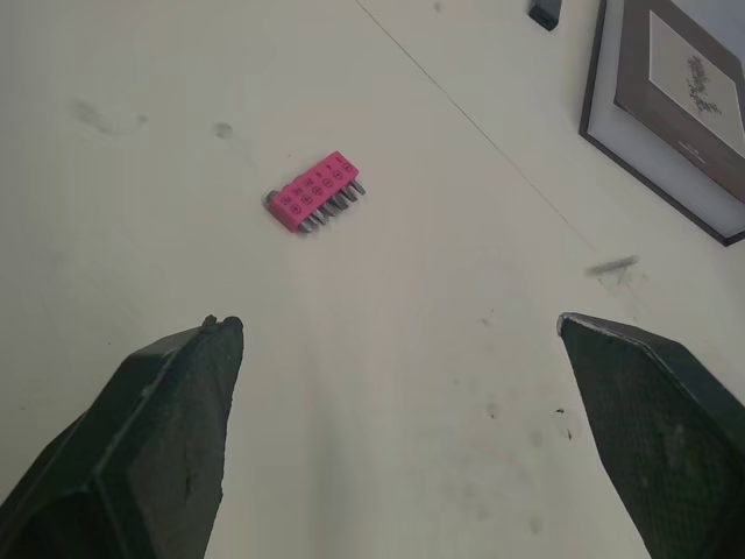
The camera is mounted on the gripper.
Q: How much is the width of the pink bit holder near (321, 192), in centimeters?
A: Around 2.2 cm
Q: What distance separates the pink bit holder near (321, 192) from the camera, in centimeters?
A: Around 20.6 cm
